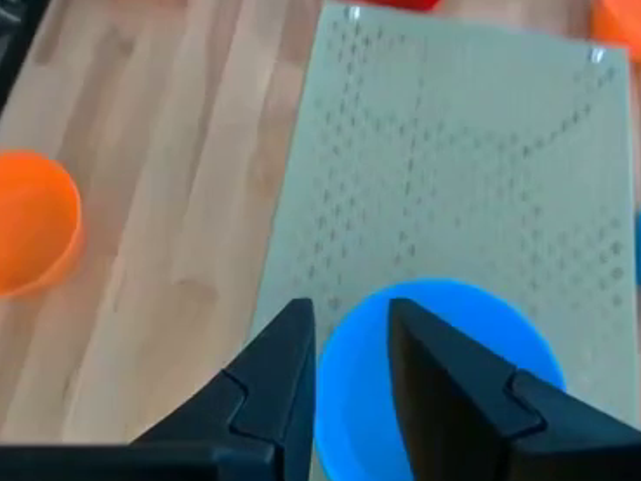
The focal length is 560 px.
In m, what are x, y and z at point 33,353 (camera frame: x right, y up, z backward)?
(-0.222, -0.087, -0.432)

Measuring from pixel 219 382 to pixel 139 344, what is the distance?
1.293ft

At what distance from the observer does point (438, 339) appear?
0.284 feet

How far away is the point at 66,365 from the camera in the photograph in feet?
1.413

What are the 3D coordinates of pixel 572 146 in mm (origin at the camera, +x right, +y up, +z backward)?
(162, 60, -366)

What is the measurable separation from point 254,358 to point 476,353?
3.2 cm

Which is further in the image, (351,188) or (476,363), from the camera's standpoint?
(351,188)

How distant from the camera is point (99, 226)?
1.544 ft

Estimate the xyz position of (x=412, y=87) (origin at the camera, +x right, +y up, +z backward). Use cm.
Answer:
(6.1, 10.1, -37.5)

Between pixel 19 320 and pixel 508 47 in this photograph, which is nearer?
pixel 508 47

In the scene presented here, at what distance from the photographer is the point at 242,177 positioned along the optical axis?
0.493 m

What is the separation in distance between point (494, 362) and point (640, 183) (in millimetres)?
515

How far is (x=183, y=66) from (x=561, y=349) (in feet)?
1.334

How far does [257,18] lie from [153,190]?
20.6cm

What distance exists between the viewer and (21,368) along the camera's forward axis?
1.403ft

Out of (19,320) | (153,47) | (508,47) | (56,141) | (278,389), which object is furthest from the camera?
(153,47)

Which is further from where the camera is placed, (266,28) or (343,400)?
(266,28)

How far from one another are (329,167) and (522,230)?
0.123 metres

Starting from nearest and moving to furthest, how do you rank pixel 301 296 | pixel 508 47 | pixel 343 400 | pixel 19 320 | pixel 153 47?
pixel 343 400 < pixel 301 296 < pixel 508 47 < pixel 19 320 < pixel 153 47

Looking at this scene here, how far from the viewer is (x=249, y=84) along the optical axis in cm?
52.7

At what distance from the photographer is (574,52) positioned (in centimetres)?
39.2

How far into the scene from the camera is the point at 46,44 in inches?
20.89

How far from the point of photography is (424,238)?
33.9 cm
